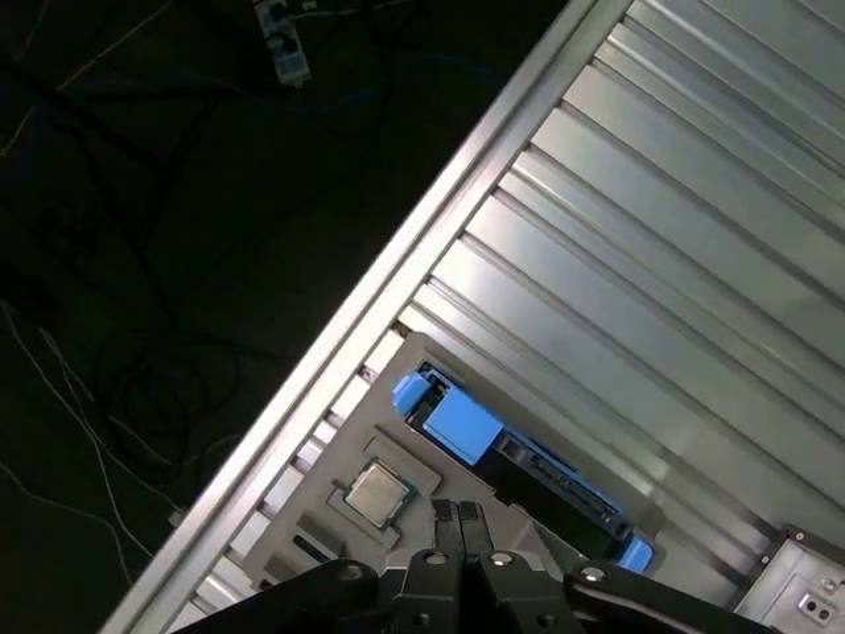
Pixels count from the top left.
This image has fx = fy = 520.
Depth estimate for the processor chip at <376, 494>, please. I need it in mm. Just the number.

346

Width of the processor chip at <376, 494> please. I need it in mm. Just the number.

35

